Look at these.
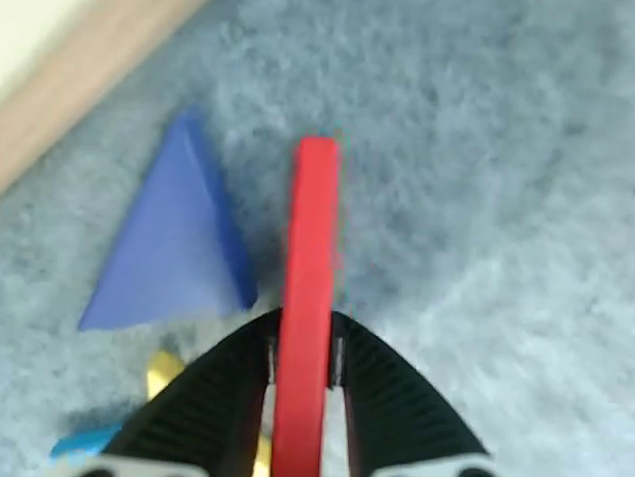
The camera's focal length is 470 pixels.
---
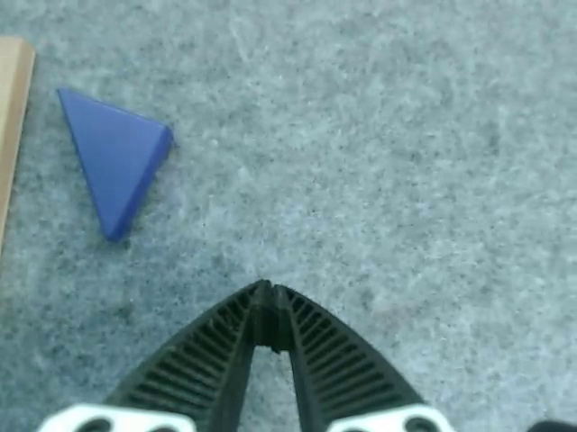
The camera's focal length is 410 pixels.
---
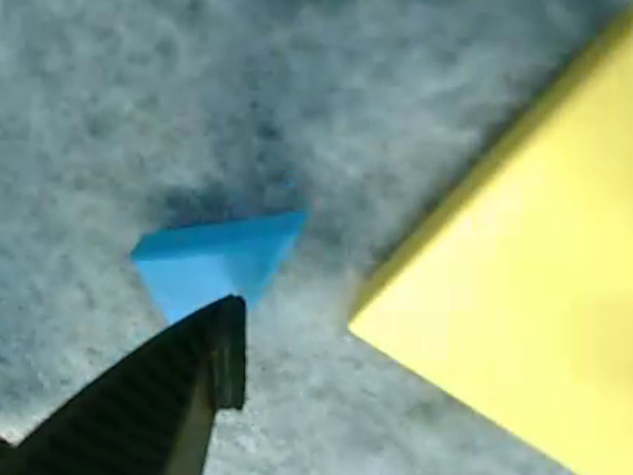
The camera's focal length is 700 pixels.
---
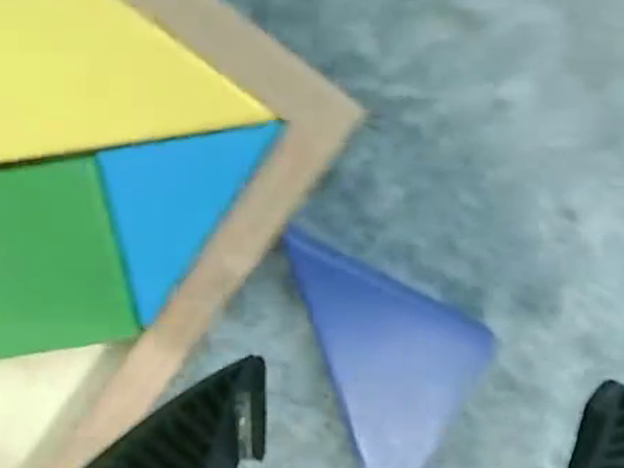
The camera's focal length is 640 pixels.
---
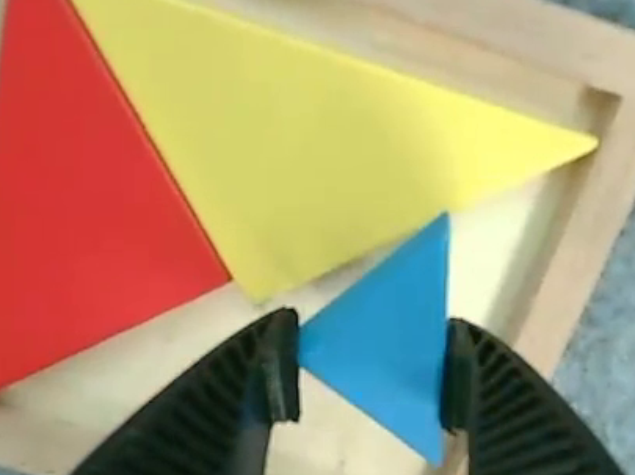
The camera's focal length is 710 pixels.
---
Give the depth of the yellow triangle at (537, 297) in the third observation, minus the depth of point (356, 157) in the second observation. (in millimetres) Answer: -40 mm
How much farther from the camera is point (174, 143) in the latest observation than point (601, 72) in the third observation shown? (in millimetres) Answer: 33 mm
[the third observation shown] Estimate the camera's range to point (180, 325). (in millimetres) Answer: about 112 mm
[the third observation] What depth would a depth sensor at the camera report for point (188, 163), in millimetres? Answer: about 122 mm
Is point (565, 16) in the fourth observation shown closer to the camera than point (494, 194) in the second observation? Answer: yep
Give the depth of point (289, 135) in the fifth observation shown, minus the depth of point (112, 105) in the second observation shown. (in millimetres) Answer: -43 mm
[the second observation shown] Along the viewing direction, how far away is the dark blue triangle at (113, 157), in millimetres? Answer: about 148 mm
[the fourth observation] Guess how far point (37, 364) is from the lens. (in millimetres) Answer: about 132 mm
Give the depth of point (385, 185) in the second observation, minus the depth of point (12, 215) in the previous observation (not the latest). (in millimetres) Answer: 35 mm
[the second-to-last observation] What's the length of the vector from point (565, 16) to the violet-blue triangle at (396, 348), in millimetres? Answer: about 71 mm
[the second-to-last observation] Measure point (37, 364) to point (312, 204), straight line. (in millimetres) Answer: about 66 mm
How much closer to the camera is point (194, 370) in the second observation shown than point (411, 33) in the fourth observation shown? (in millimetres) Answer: 33 mm
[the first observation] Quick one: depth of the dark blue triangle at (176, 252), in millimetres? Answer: about 106 mm
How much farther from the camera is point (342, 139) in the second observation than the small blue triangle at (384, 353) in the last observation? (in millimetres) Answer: 41 mm
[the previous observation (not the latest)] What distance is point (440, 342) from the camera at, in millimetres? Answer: about 128 mm
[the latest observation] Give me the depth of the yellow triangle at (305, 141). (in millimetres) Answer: about 121 mm
